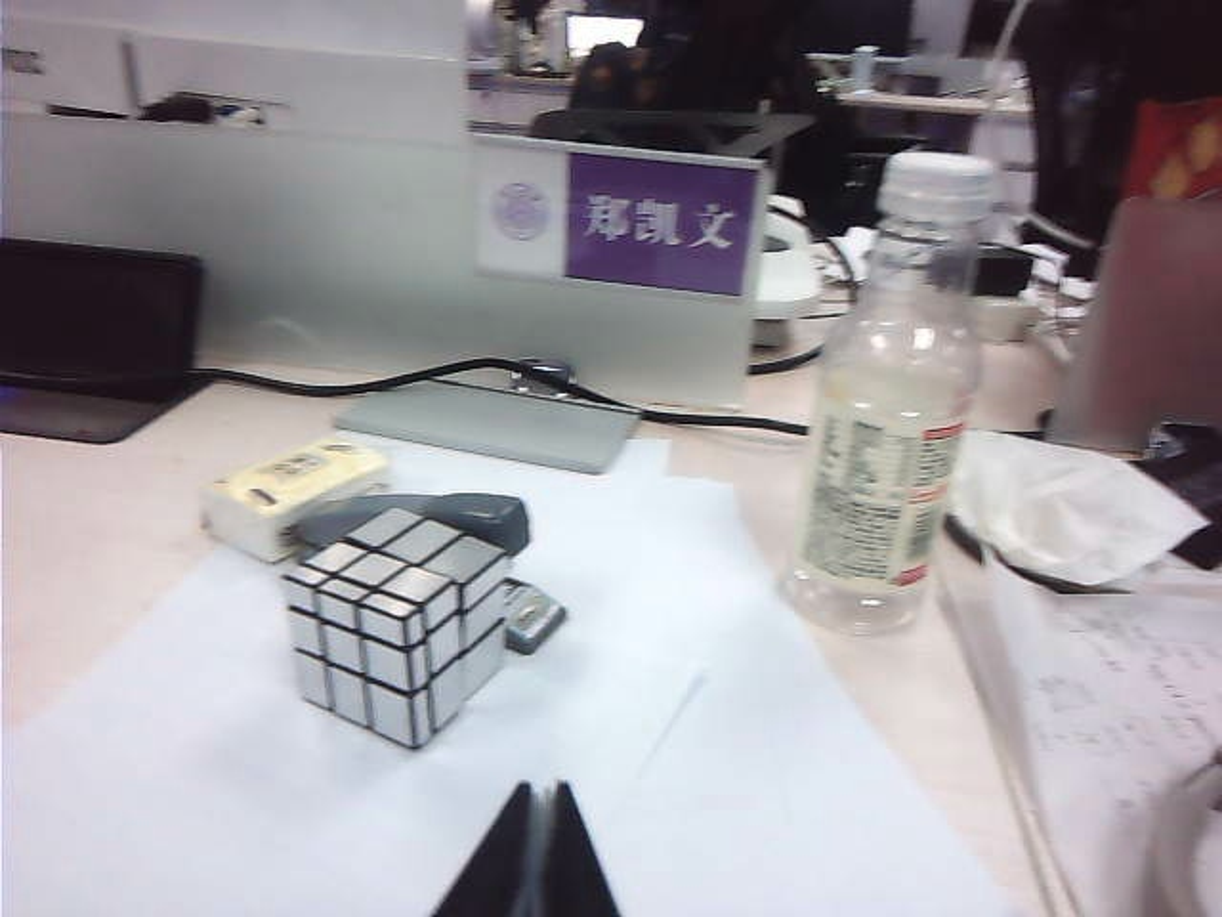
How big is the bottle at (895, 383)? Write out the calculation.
Physical span ~ 20.4 cm
Edges: (832, 626), (955, 155)
Apparent span = sqrt((955 - 832)**2 + (626 - 155)**2) = 487 px
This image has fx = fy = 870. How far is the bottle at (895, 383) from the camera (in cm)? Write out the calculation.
Distance = focal length * physical span / apparent span = 870 * 20.4 / 487 = 36.4 cm
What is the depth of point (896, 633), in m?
0.396
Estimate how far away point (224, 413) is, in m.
0.565
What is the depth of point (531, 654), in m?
0.369
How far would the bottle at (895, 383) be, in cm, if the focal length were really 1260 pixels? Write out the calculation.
Distance = focal length * physical span / apparent span = 1260 * 20.4 / 487 = 52.8 cm
